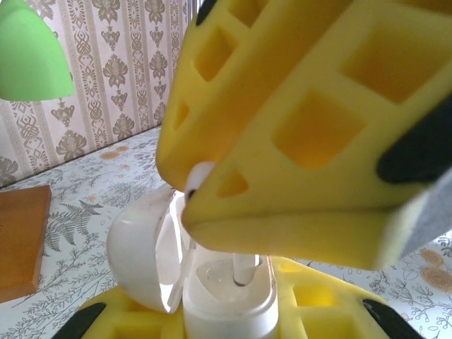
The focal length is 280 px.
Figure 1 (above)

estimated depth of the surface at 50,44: 33.3 cm.
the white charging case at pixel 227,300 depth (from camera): 5.4 cm.
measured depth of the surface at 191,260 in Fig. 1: 6.7 cm.
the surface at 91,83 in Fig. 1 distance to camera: 58.3 cm.
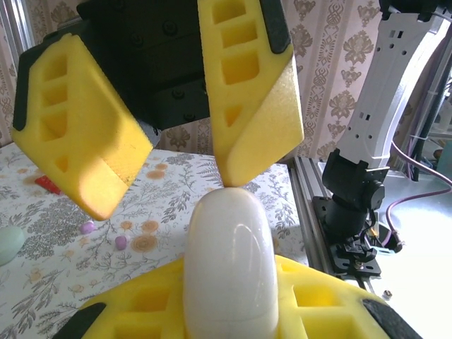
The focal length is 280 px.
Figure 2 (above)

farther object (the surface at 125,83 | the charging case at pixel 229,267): The surface at 125,83.
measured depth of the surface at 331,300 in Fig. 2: 6.5 cm.
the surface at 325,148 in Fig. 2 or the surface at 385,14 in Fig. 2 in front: The surface at 385,14 in Fig. 2.
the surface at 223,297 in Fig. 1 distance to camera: 5.6 cm.
